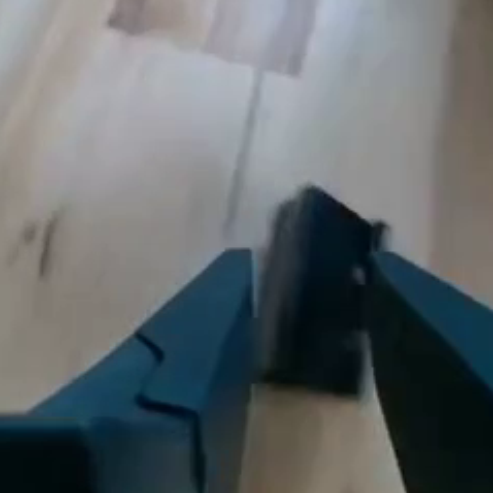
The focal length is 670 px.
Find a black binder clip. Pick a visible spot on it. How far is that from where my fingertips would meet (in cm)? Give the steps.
Where the fingertips would meet: at (318, 275), depth ≈ 10.9 cm
Black binder clip: at (318, 331), depth ≈ 11.4 cm
Forward = object depth − fingertip depth = 11.4 − 10.9 = 0.5 cm
Right of the fingertips ≈ 0.1 cm
Down from the fingertips ≈ 1.0 cm
Straight-line distance = √(forward² + right² + down²) = √(0.5² + 0.1² + 1.0²) = 1.1 cm
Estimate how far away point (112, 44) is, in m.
0.15
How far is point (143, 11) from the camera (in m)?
0.15
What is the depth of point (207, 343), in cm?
7.1
